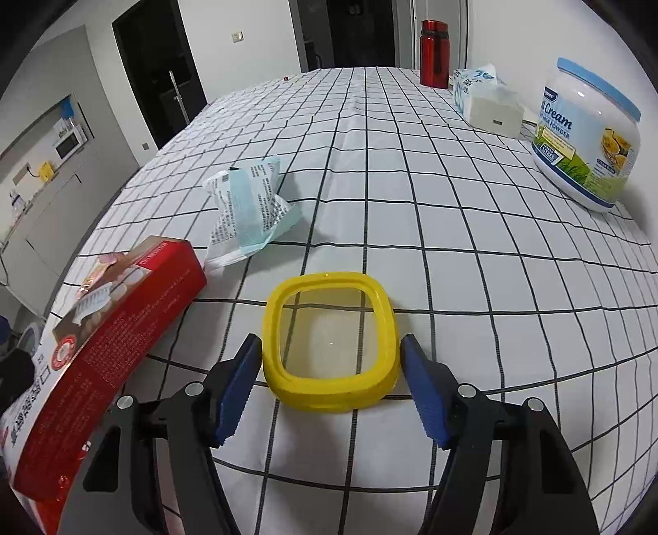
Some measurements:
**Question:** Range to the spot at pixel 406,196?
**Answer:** The depth is 0.19 m.

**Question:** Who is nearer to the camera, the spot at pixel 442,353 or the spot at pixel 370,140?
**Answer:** The spot at pixel 442,353 is the nearer one.

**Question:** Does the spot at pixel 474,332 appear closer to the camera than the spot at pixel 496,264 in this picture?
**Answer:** yes

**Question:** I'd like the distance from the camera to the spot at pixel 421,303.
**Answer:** Depth: 0.13 m.

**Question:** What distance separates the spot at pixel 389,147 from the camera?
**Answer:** 0.24 m from the camera.

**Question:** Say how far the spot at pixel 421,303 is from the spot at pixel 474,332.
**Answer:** Somewhere around 0.04 m.

